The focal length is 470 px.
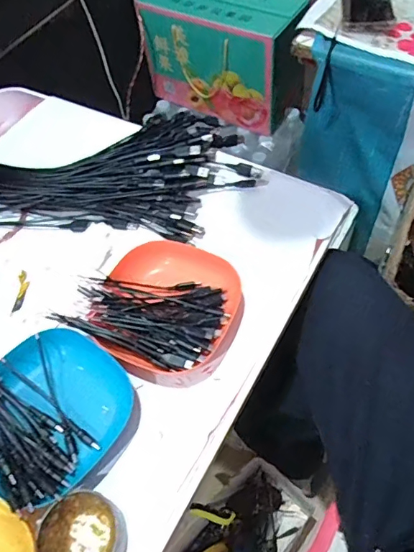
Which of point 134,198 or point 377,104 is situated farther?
point 377,104

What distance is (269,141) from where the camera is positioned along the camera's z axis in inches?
40.04

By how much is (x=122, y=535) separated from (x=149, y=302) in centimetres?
20.4

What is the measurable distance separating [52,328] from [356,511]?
1.196 feet

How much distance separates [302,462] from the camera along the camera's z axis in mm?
790

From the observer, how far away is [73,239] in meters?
0.56

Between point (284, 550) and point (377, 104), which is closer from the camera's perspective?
point (377, 104)

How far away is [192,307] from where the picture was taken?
1.557ft

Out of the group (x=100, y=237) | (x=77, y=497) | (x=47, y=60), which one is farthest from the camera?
(x=47, y=60)

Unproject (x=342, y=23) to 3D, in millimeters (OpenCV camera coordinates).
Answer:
(208, -388, 696)

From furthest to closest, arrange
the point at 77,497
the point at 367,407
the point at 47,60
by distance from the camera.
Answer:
the point at 47,60
the point at 367,407
the point at 77,497

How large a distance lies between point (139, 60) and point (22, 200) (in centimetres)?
60.1

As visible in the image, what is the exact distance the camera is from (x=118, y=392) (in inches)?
17.55

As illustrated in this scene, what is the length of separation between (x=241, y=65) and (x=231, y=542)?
2.880ft

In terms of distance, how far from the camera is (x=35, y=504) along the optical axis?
37.8 cm

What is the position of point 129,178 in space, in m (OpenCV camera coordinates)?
(-0.097, -0.122, 0.580)

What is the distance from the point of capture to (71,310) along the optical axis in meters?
0.46

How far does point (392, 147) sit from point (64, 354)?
62.6 centimetres

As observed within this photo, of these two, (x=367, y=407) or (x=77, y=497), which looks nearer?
(x=77, y=497)

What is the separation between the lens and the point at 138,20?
966 mm

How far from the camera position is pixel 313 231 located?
0.53 metres

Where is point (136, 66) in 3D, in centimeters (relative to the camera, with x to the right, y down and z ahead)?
(-15.9, -47.1, 103.4)

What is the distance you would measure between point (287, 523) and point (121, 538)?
544 mm
